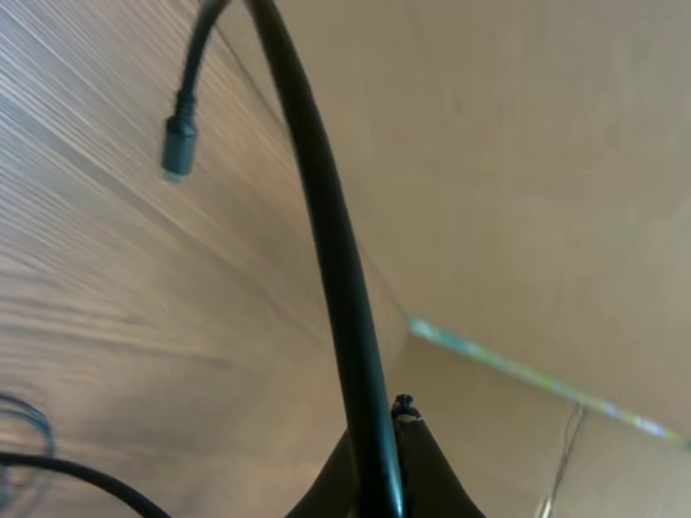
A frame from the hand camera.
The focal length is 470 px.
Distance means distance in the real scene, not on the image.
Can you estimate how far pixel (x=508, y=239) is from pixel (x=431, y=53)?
about 258 mm
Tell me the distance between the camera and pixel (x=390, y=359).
about 1110 mm
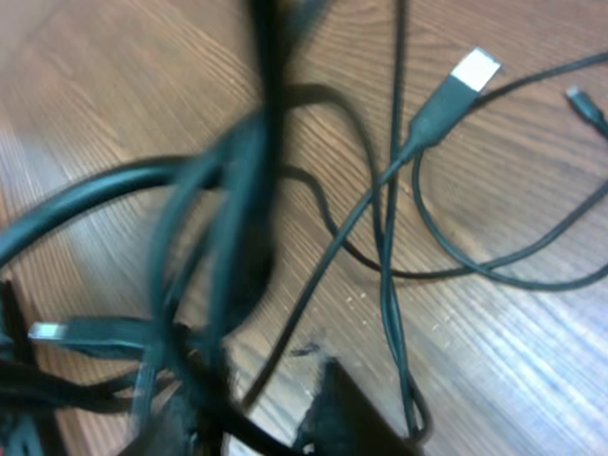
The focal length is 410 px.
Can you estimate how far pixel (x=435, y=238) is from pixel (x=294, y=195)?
about 122 mm
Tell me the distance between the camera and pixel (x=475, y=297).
about 279 mm
